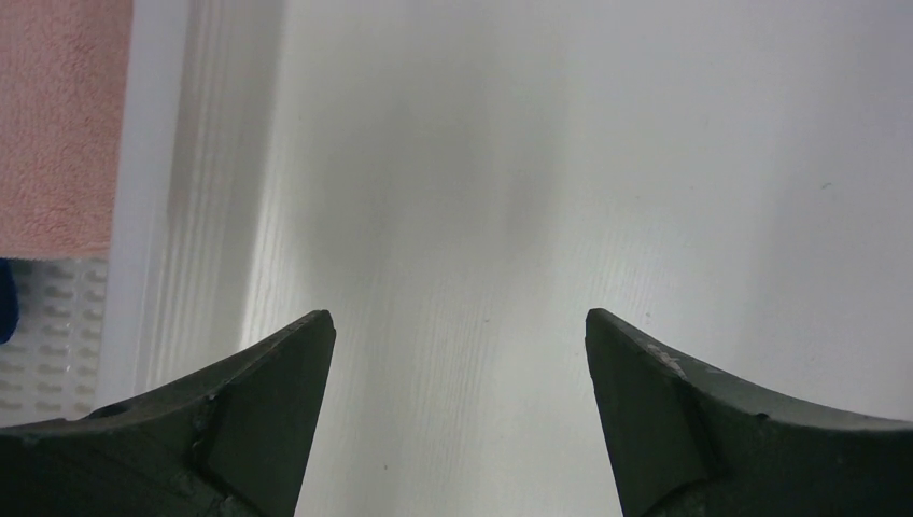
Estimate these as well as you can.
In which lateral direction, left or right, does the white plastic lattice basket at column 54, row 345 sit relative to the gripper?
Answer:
left
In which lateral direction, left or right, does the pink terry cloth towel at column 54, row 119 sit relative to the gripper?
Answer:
left
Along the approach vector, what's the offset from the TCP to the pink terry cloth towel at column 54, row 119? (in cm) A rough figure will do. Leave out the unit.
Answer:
5
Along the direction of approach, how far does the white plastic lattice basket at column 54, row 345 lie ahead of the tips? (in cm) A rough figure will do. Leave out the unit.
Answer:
3
